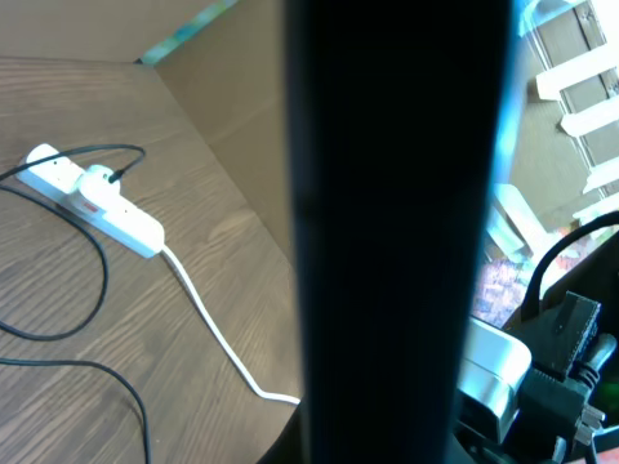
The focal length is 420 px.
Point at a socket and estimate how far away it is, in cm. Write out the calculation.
Location: (56, 178)
Edge pixels: (45, 163), (164, 237)
Span in the image = sqrt((164 - 45)**2 + (237 - 163)**2) = 140 px
Actual span ~ 18.6 cm
Distance = focal length * actual span / span in the image = 420 * 18.6 / 140 = 55.8 cm
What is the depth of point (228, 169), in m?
1.03
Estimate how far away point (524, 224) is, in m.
1.01
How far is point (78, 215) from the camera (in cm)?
55.7
